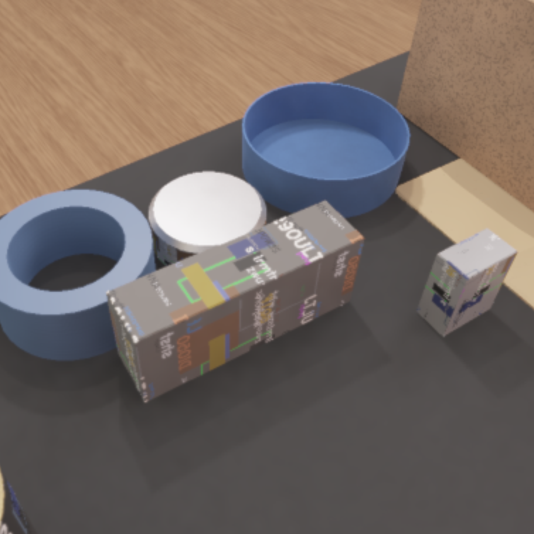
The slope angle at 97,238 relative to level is 90 degrees.
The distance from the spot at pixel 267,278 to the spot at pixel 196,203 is 10.9 cm.
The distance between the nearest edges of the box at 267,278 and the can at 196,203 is 1.8 cm.
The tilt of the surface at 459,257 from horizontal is 0 degrees.
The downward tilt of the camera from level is 48 degrees.
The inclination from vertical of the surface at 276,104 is 1 degree.
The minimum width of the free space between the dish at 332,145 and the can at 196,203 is 2.0 cm.
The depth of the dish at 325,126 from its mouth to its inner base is 3.8 cm.
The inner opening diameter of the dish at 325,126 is 13.1 cm.
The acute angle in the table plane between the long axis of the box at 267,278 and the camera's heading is 54 degrees.
